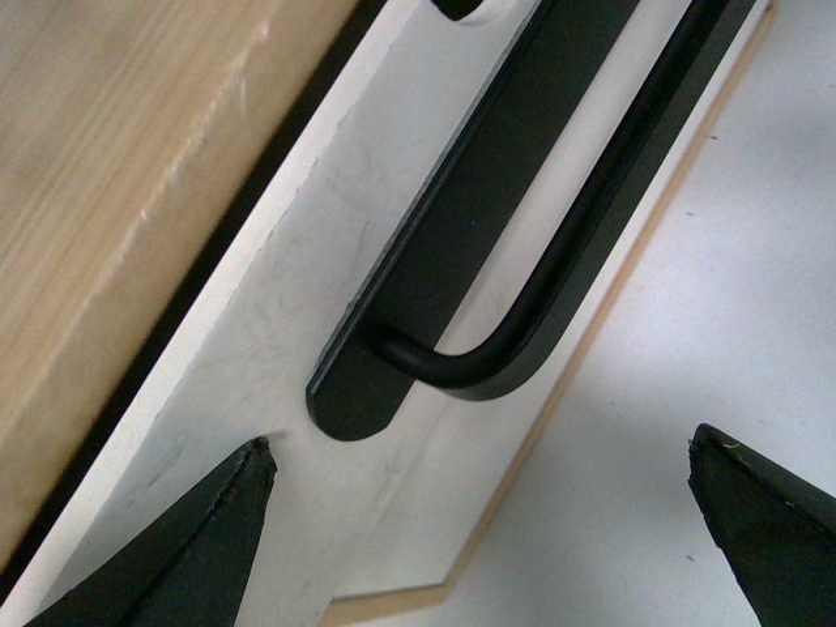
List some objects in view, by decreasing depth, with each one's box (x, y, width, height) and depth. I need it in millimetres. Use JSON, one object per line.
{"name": "wooden countertop", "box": [0, 0, 355, 568], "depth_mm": 102}
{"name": "white drawer", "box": [0, 0, 720, 626], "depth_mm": 86}

